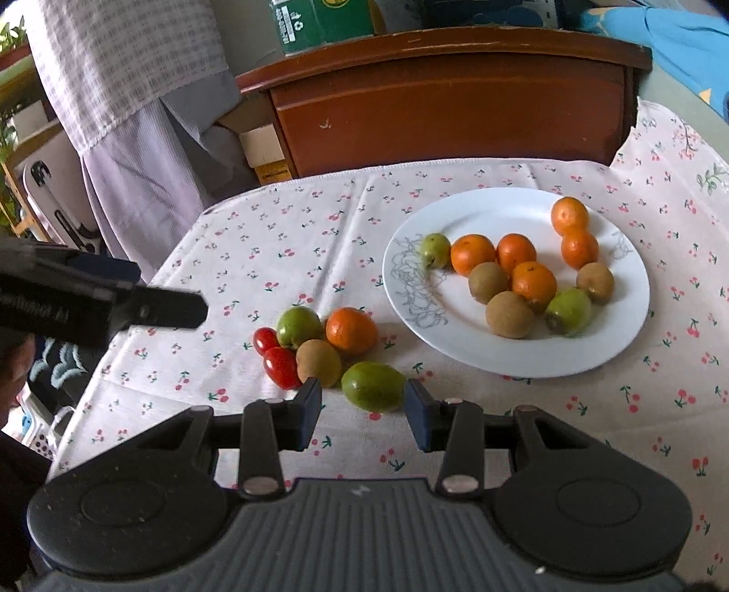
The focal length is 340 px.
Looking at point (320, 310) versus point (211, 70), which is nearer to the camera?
point (320, 310)

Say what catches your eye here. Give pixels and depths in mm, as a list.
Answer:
- oval green fruit (374, 385): 169 mm
- kiwi (317, 361): 198 mm
- white plate (478, 211): 286 mm

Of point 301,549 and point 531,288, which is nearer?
point 301,549

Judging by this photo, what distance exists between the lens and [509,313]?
183 mm

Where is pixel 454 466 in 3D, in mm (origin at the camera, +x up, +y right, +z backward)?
(-34, 20, -63)

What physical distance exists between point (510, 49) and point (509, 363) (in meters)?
0.309

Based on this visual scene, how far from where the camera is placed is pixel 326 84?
333 millimetres

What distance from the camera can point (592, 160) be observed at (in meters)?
0.319

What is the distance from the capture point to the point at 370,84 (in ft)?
1.069

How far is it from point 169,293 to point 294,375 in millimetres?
95

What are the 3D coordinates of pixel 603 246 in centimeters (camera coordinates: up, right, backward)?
(4.8, 19.6, -21.9)

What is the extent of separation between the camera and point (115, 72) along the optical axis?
1.188 ft

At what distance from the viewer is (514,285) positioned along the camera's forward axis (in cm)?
19.8

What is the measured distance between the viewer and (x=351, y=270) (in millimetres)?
279

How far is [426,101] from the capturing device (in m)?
0.328

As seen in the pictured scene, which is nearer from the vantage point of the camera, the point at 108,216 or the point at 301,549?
the point at 301,549

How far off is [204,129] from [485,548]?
0.654 metres

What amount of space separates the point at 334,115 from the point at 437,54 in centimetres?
14.5
